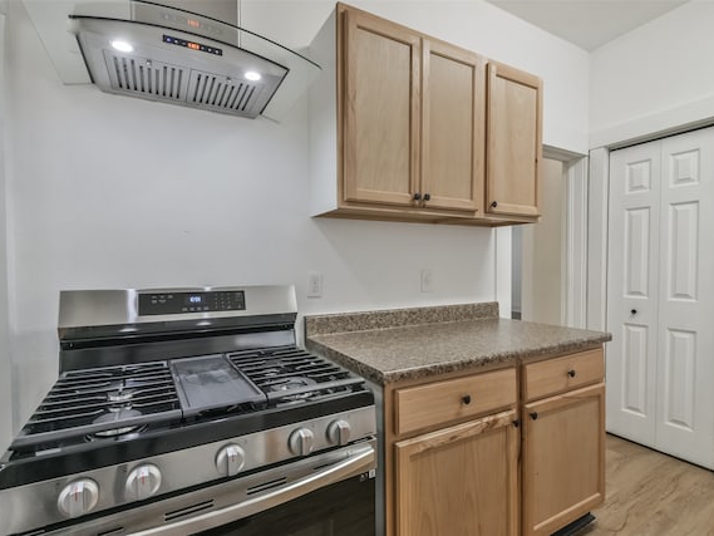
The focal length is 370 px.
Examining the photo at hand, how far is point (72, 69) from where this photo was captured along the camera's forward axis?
44.5 inches

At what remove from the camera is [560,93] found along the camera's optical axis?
2557 mm

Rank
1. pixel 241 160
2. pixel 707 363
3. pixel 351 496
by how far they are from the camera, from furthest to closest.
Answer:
pixel 707 363 > pixel 241 160 > pixel 351 496

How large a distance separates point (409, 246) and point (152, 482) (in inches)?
59.0

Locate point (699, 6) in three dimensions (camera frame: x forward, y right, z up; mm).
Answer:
(2190, 1980, 1513)

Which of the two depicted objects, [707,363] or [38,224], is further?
[707,363]

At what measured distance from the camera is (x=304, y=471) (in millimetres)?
926

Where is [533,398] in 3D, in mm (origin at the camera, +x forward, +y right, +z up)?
(1427, 673, -497)

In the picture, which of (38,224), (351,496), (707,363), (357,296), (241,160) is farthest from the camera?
(707,363)

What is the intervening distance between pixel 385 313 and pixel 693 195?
78.3 inches

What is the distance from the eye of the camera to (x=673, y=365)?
2337 millimetres

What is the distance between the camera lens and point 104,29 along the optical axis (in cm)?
91

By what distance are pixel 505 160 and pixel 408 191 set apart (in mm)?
611

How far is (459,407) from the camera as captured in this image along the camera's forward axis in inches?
48.8

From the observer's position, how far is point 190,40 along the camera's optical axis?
3.26ft

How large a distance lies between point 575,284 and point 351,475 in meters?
2.41

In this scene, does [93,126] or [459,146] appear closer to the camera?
[93,126]

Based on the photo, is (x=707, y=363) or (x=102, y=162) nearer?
(x=102, y=162)

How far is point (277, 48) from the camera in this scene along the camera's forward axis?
3.56 feet

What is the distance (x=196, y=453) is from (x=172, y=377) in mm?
356

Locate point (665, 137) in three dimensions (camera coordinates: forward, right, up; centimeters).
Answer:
(236, 193, 82)

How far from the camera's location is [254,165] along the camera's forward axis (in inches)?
60.8

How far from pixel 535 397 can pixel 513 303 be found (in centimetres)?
286
